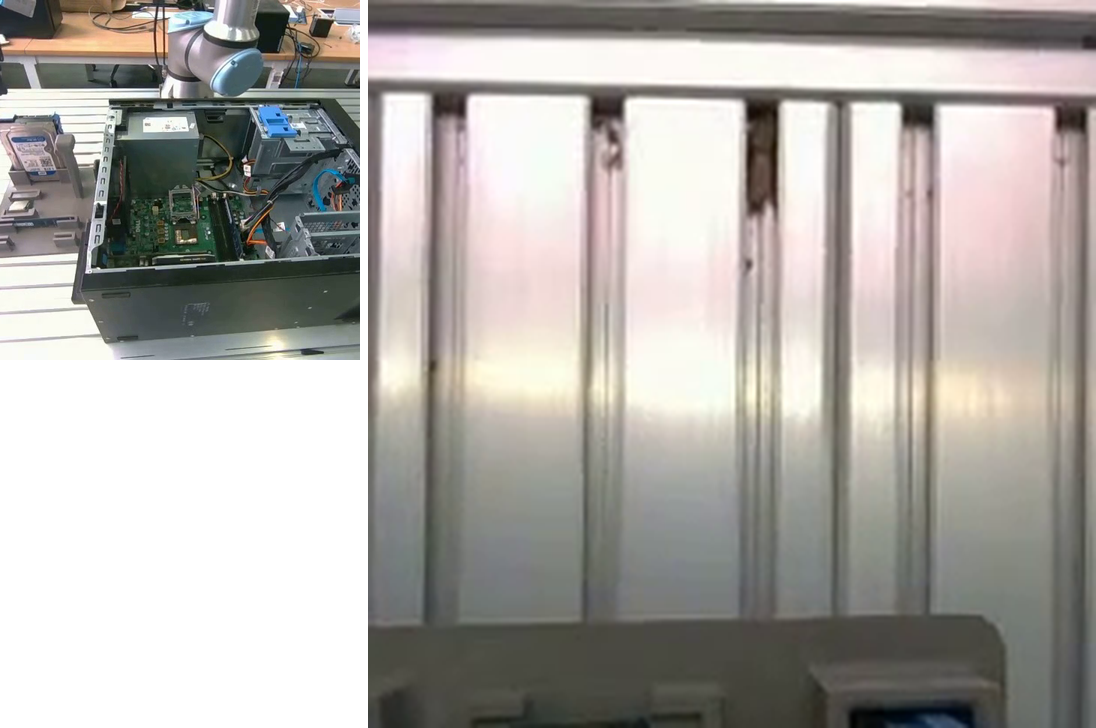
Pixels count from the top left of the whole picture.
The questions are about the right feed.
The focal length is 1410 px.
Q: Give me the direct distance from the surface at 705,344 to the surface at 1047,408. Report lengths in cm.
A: 9.0 cm
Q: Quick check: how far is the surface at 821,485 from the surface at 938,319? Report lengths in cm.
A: 5.2 cm
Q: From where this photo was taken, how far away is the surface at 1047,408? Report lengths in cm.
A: 36.1 cm
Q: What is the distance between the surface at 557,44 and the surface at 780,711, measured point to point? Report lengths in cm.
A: 17.9 cm
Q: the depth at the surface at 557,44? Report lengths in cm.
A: 37.4 cm
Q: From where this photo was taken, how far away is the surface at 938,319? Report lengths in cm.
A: 36.4 cm
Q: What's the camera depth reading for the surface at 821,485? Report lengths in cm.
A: 35.9 cm
